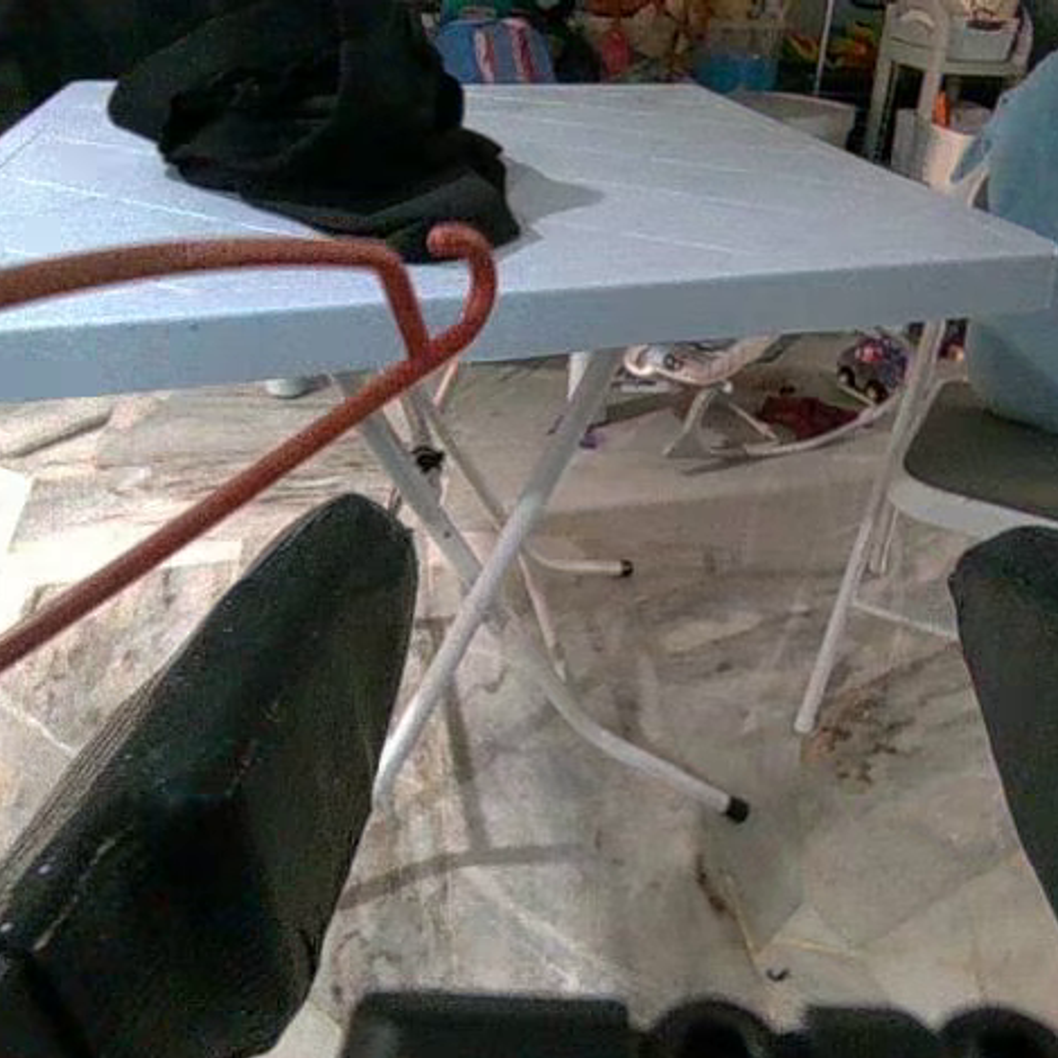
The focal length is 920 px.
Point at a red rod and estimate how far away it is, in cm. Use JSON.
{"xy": [134, 565], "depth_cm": 22.7}
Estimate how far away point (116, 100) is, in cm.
63.6
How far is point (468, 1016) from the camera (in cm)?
5.2
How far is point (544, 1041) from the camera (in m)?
0.05
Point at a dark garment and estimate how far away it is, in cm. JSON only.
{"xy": [303, 107], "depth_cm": 59.6}
